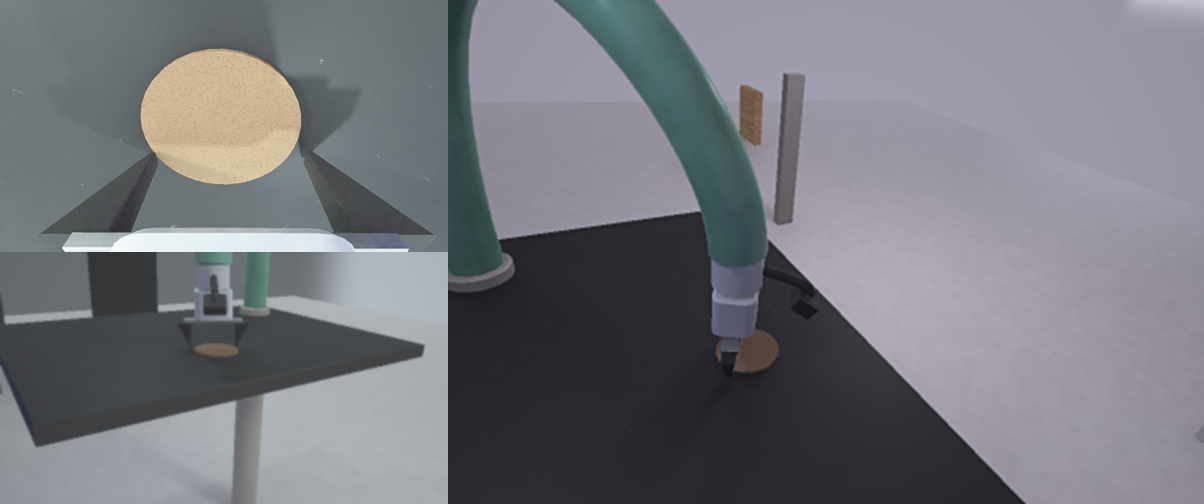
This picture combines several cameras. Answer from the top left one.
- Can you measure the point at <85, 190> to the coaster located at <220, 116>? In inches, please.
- 4.9 in
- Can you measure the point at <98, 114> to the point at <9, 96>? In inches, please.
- 1.8 in
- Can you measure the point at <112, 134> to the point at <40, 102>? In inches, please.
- 1.5 in
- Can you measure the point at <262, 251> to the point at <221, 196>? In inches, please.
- 3.9 in
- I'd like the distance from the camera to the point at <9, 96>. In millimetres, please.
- 104 mm
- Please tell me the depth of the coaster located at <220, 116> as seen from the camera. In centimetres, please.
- 10.1 cm
